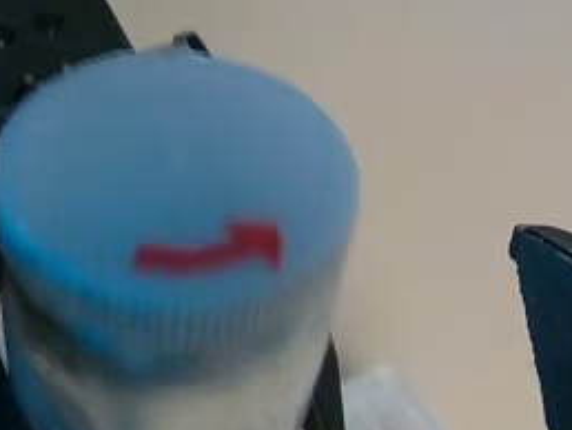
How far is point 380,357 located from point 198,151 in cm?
18.4

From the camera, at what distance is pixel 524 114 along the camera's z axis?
1.263 ft

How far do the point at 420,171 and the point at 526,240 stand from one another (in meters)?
0.232

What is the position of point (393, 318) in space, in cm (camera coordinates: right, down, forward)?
(3.6, 3.5, 30.5)

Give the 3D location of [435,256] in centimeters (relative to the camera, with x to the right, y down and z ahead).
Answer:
(5.4, 1.5, 32.6)

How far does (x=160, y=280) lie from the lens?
4.36 inches

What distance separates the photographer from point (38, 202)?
0.377ft

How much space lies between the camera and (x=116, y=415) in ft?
0.416

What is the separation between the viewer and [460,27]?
420mm

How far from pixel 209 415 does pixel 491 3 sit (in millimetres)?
353

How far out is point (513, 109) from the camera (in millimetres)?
385

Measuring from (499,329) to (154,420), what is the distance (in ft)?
0.670

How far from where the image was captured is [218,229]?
11.6 centimetres

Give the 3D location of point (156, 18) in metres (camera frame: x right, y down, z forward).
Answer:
(-0.059, -0.089, 0.393)

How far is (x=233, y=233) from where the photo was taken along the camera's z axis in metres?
0.116

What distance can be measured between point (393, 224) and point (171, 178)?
0.220 m

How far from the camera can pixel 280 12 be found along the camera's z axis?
410mm

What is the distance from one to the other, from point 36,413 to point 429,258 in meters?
0.208
